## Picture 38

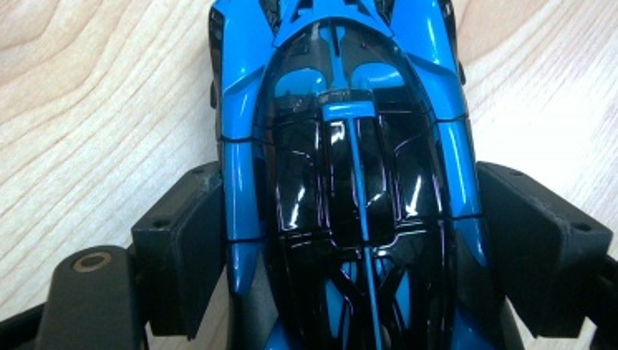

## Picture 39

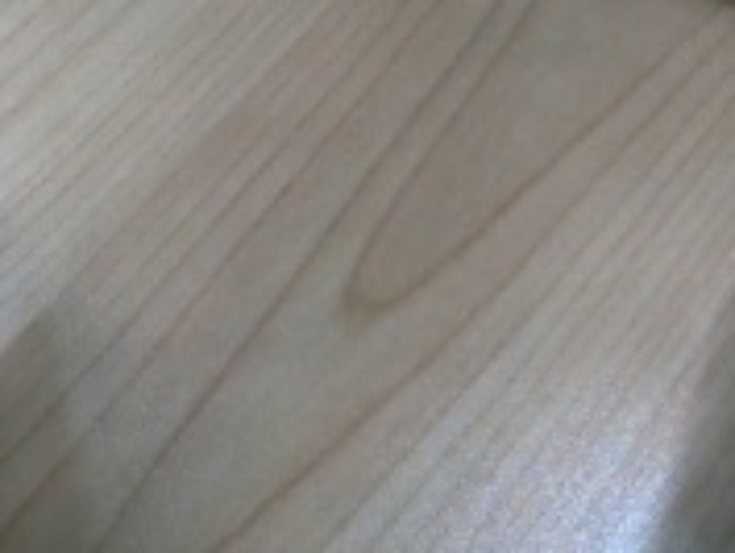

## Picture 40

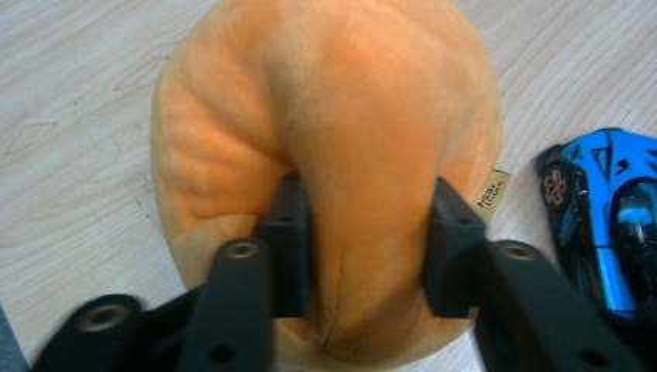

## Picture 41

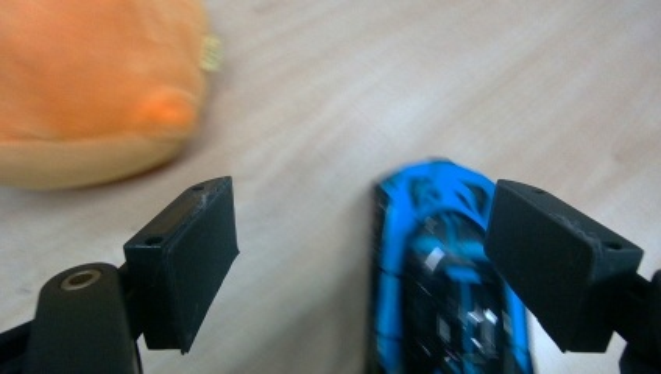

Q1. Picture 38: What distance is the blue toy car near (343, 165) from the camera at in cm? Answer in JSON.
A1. {"answer_cm": 8}

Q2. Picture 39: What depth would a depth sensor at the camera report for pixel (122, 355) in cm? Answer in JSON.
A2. {"answer_cm": 10}

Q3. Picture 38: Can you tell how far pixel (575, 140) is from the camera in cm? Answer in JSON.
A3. {"answer_cm": 11}

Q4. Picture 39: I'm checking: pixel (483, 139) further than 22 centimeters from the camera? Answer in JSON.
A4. {"answer": false}

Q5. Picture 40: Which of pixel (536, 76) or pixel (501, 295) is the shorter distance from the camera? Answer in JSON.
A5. {"answer": "pixel (501, 295)"}

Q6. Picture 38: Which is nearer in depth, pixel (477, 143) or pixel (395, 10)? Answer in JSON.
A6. {"answer": "pixel (395, 10)"}

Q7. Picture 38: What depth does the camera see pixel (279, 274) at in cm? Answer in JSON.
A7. {"answer_cm": 8}

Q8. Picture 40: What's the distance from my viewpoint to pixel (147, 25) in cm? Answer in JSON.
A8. {"answer_cm": 23}

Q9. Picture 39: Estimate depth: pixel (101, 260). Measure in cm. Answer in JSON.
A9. {"answer_cm": 10}

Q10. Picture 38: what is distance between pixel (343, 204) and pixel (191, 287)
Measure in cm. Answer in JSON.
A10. {"answer_cm": 3}

